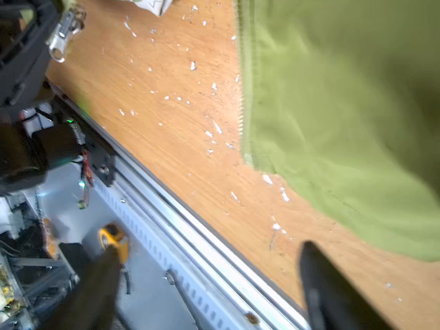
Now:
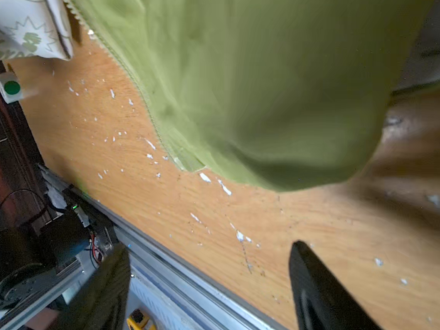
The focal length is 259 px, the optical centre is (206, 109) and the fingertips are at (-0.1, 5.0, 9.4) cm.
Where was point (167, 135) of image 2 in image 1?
[254, 139]
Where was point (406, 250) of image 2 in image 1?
[413, 287]
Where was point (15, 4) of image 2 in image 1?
out of view
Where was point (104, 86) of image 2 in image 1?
[184, 54]
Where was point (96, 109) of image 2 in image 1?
[158, 63]
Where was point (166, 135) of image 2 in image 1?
[252, 138]
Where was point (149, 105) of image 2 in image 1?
[247, 108]
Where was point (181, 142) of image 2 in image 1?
[268, 151]
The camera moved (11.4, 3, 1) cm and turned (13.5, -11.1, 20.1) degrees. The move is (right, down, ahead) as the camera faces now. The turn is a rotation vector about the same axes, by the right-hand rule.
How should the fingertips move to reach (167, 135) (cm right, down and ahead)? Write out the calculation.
Match in image 1: (254, 139)
Lens distortion: small
Corrected for the turn = (254, 139) rotated by (-13.5, 11.1, -20.1) degrees = (332, 176)
Shift in x = 332 - 167 = 165 px
Pixels from centre = 332 - 206 = 126 px
Depth = (focal length * move right - pixels from centre * move ahead) / shift = (259 * 11.4 - 126 * 1) / 165 = (2952.6 - 126) / 165 = 2826.6 / 165 = 17.1 cm
Right of the camera = (x - centre x) * depth / focal length = (167 - 206) * 17.1 / 259 = -2.6 cm
Down from the camera = (y - centre y) * depth / focal length = (135 - 109) * 17.1 / 259 = 1.7 cm
From the fingertips = (right, down, depth) - fingertips = (-2.6, 1.7, 17.1) - (-0.1, 5.0, 9.4) = (-2.5, -3.3, 7.7) cm
Would closing now pinch that exact spot? no
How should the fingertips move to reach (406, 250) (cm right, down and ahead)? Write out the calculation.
Match in image 1: (413, 287)
Lens distortion: small
Corrected for the turn = (413, 287) rotated by (-13.5, 11.1, -20.1) degrees = (671, 319)
Shift in x = 671 - 406 = 265 px
Pixels from centre = 671 - 206 = 465 px
Depth = (focal length * move right - pixels from centre * move ahead) / shift = (259 * 11.4 - 465 * 1) / 265 = (2952.6 - 465) / 265 = 2487.6 / 265 = 9.4 cm
Right of the camera ≈ 7.2 cm
Down from the camera ≈ 4.8 cm
From the fingertips = (right, down, depth) - fingertips = (7.2, 4.8, 9.4) - (-0.1, 5.0, 9.4) = (7.3, -0.2, 0.0) cm
Would closing now pinch that exact spot? no
